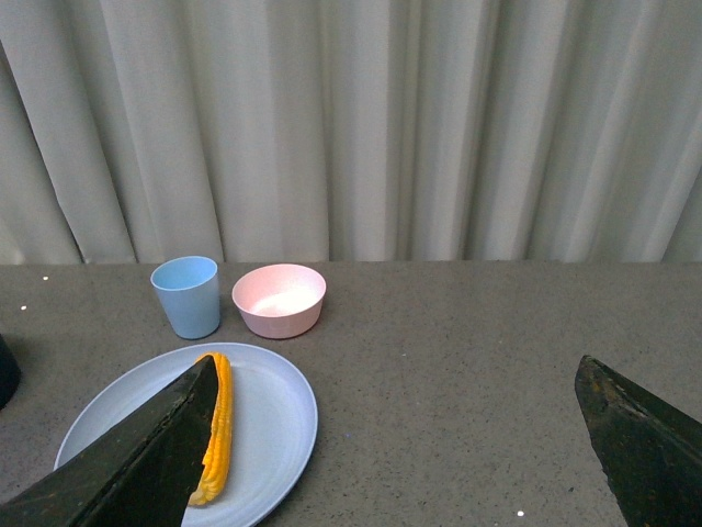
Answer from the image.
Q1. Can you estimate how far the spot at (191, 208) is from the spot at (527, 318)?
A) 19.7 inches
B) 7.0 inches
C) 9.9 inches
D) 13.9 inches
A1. A

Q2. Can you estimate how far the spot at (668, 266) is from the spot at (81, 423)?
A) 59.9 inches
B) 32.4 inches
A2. B

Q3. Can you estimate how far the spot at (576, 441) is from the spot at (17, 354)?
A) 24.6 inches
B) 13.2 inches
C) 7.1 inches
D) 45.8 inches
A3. A

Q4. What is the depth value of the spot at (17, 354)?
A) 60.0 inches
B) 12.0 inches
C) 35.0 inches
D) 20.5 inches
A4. D

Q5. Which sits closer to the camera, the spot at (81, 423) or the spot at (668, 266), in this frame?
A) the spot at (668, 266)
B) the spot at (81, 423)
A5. B

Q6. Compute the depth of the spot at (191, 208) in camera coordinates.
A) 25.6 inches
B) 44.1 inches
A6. A

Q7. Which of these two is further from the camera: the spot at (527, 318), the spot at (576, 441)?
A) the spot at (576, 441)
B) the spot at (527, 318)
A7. B

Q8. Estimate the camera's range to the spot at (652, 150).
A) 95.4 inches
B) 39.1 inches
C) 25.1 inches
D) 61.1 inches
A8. C

